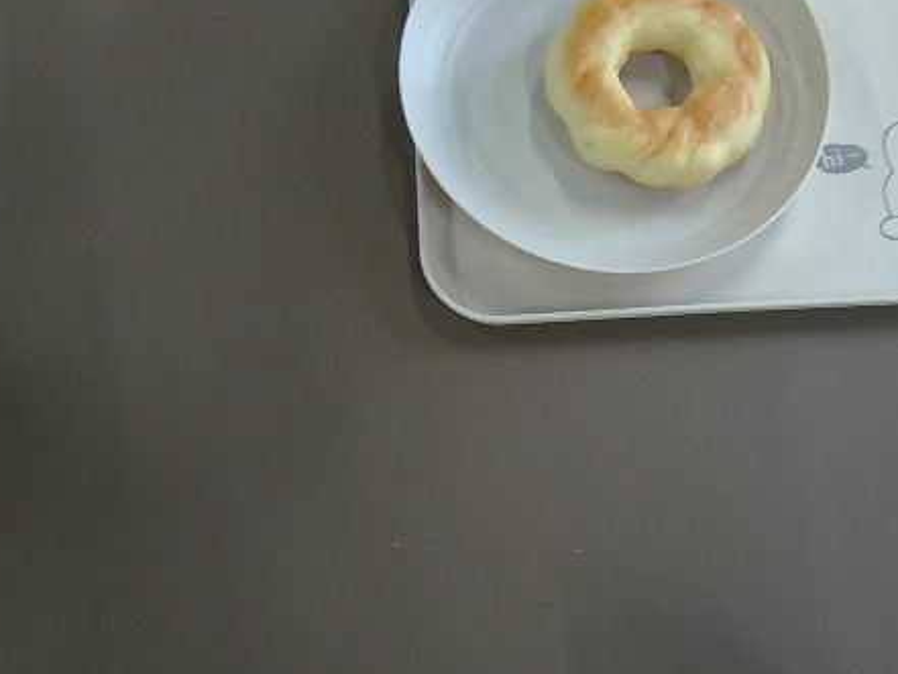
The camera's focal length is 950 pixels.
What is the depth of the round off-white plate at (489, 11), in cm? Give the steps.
Real size: about 19.8 cm
Opposite edges: (402, 93), (827, 93)
Apparent size = 827 - 402 = 425 px
Distance = focal length * real size / apparent size = 950 * 19.8 / 425 = 44.3 cm
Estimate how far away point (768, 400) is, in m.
0.432
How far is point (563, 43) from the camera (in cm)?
43.5
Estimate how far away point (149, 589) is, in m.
0.396
